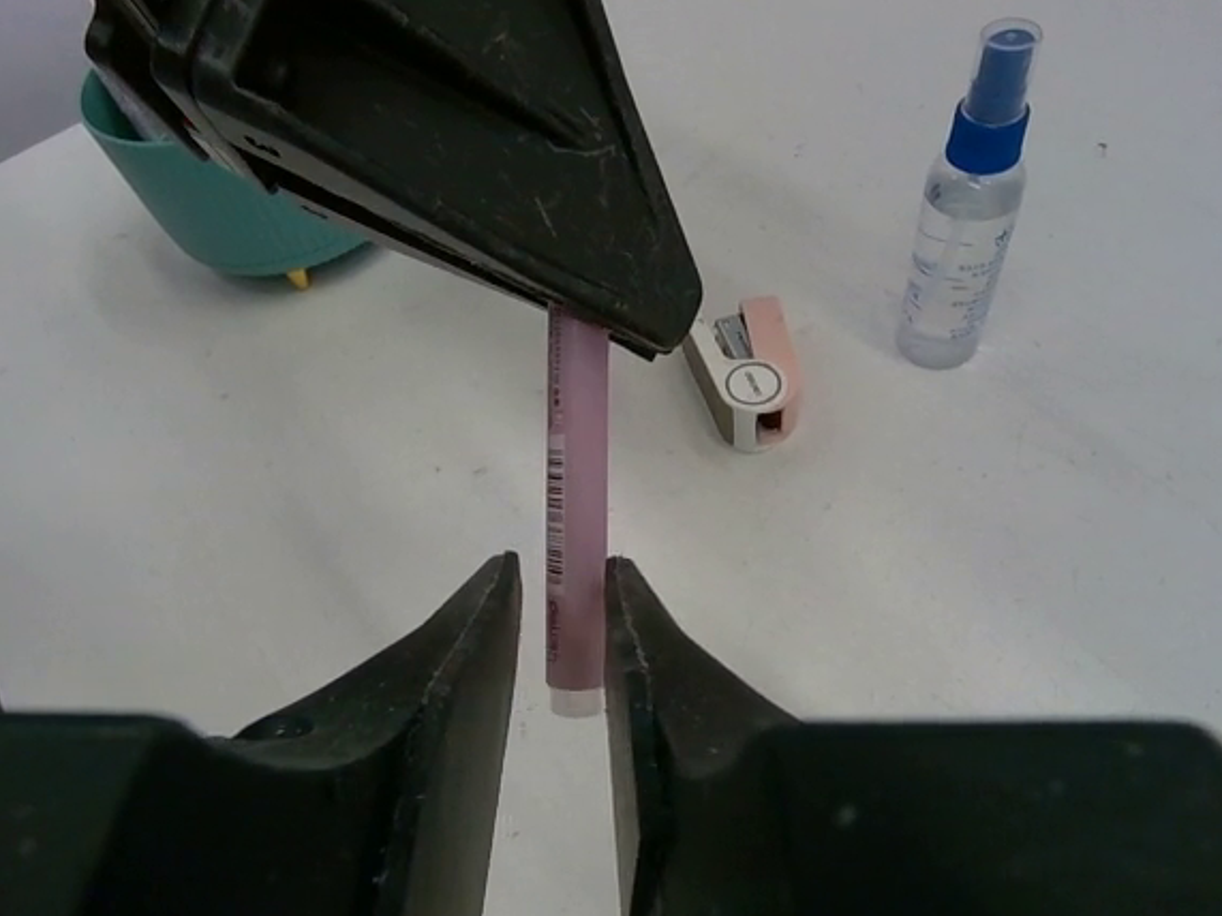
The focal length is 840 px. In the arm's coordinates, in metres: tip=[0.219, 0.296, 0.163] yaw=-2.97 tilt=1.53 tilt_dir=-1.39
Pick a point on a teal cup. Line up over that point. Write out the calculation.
Teal cup: pixel (236, 227)
Spot straight below the gripper: (560, 579)
Gap right in the picture: about -0.180 m
Gap up in the picture: about 0.250 m
Picture right, in the arm's axes = (cos(yaw), sin(yaw)) = (cos(-2.97), sin(-2.97)) = (-0.985, -0.171)
Picture up, in the arm's axes = (-sin(yaw), cos(yaw)) = (0.171, -0.985)
Move = gap right * picture right + gap up * picture up = -0.180 * (-0.985, -0.171) + 0.250 * (0.171, -0.985) = (0.220, -0.215) m
Target = tip + move = (0.219, 0.296) + (0.220, -0.215) = (0.439, 0.081) m
Length of the move = sqrt(0.220^2 + (-0.215)^2) = 0.308 m
Lined up before moving (within 0.02 m)? 0.308 >= 0.02, so no
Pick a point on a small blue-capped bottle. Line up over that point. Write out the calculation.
Small blue-capped bottle: pixel (972, 193)
Spot straight below the gripper: (560, 579)
Gap right in the picture: about 0.121 m
Gap up in the picture: about 0.164 m
Picture right, in the arm's axes = (cos(yaw), sin(yaw)) = (cos(-2.97), sin(-2.97)) = (-0.985, -0.171)
Picture up, in the arm's axes = (-sin(yaw), cos(yaw)) = (0.171, -0.985)
Move = gap right * picture right + gap up * picture up = 0.121 * (-0.985, -0.171) + 0.164 * (0.171, -0.985) = (-0.091, -0.182) m
Target = tip + move = (0.219, 0.296) + (-0.091, -0.182) = (0.128, 0.114) m
Length of the move = sqrt((-0.091)^2 + (-0.182)^2) = 0.203 m
Lined up before moving (within 0.02 m)? 0.203 >= 0.02, so no
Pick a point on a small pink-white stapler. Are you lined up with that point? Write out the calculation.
Small pink-white stapler: pixel (745, 364)
Spot straight below the gripper: (560, 579)
Gap right in the picture: about 0.045 m
Gap up in the picture: about 0.154 m
Picture right, in the arm's axes = (cos(yaw), sin(yaw)) = (cos(-2.97), sin(-2.97)) = (-0.985, -0.171)
Picture up, in the arm's axes = (-sin(yaw), cos(yaw)) = (0.171, -0.985)
Move = gap right * picture right + gap up * picture up = 0.045 * (-0.985, -0.171) + 0.154 * (0.171, -0.985) = (-0.018, -0.159) m
Target = tip + move = (0.219, 0.296) + (-0.018, -0.159) = (0.201, 0.137) m
Length of the move = sqrt((-0.018)^2 + (-0.159)^2) = 0.160 m
Lined up (within 0.02 m)? 0.160 >= 0.02, so no
